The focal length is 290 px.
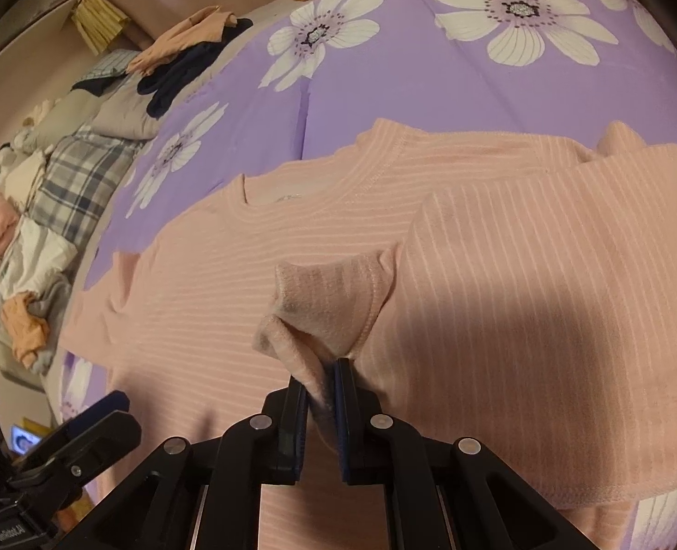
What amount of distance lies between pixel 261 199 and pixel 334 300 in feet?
0.399

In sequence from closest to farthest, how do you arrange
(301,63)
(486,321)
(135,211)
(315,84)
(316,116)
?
1. (486,321)
2. (316,116)
3. (315,84)
4. (301,63)
5. (135,211)

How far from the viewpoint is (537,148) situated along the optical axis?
114 millimetres

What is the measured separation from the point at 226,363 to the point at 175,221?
7.26 inches

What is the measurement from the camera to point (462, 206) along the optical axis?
119mm

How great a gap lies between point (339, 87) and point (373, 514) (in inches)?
12.45

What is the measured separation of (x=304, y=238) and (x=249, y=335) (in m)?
0.060

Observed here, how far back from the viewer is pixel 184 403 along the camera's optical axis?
14.1cm

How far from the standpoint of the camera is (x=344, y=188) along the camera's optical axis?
0.159m

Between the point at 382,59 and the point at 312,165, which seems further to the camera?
the point at 382,59

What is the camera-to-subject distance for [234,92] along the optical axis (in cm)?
40.7

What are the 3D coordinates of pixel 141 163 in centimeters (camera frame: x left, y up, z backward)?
(45.7, 27.3, -51.7)

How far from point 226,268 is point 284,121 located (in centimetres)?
16.6

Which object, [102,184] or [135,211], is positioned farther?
[102,184]

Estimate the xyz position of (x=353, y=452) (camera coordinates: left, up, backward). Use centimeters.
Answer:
(-0.4, -4.6, -6.3)

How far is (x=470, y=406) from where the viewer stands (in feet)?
0.282

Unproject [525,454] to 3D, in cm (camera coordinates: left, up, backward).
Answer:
(-6.6, -6.0, -6.8)

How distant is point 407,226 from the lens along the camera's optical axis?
0.424ft

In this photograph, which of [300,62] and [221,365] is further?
[300,62]

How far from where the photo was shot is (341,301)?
0.105 meters

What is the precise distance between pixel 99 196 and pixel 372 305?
33.82 inches

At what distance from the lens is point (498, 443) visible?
75mm

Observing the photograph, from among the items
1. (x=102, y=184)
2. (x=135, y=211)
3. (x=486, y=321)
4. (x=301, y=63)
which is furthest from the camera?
(x=102, y=184)
